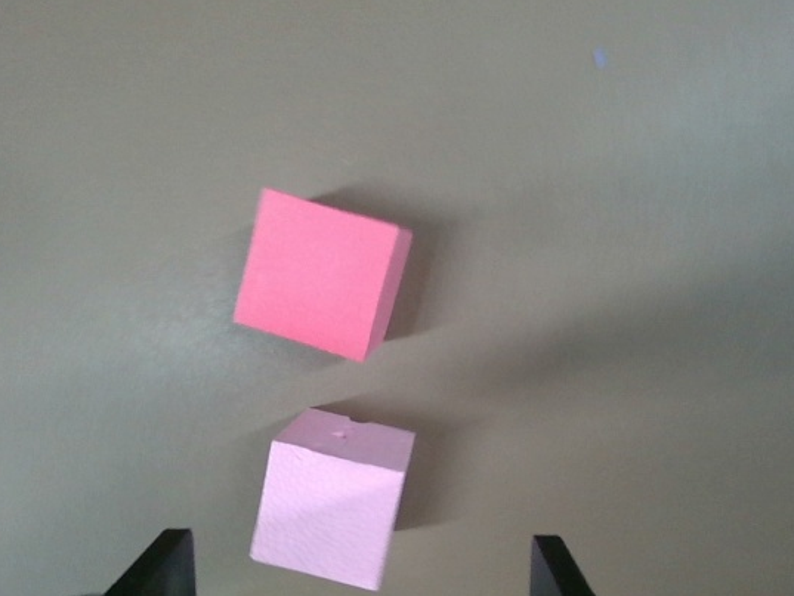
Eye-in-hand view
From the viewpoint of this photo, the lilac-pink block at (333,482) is 25.4 centimetres away.
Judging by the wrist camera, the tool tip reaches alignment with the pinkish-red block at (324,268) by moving up.
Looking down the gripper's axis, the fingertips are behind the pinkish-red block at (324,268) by 8.4 centimetres.
